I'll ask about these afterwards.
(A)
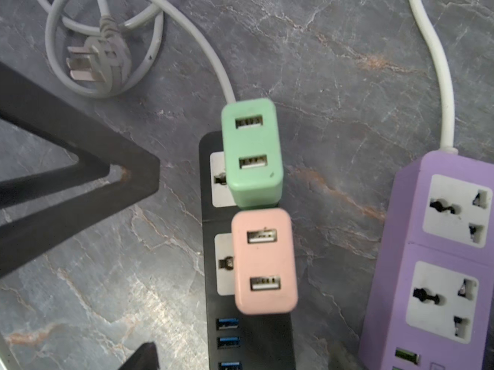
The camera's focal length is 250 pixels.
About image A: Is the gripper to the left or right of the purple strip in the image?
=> Left.
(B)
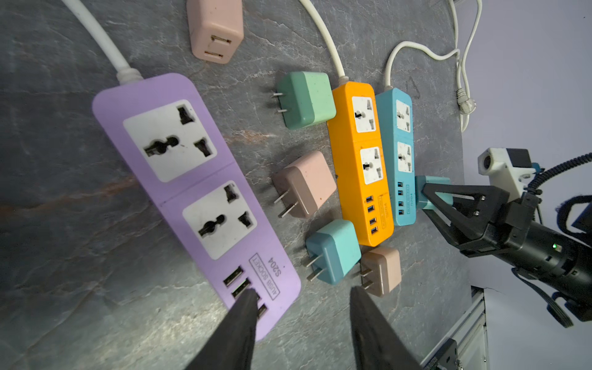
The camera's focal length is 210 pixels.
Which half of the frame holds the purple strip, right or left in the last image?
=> Left.
